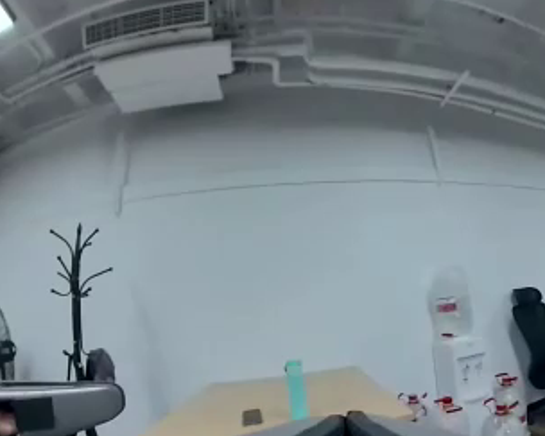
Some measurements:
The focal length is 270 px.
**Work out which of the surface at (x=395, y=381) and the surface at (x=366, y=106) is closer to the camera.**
The surface at (x=395, y=381).

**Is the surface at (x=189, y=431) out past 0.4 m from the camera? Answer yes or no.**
Yes.

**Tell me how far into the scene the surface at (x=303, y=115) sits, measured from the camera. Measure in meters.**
2.73 m.

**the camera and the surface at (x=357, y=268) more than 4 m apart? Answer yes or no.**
No.

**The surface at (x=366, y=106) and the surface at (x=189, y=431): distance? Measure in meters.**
3.06 m.

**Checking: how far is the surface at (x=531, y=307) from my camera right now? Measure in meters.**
1.72 m.

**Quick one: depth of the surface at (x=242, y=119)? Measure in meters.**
2.73 m.

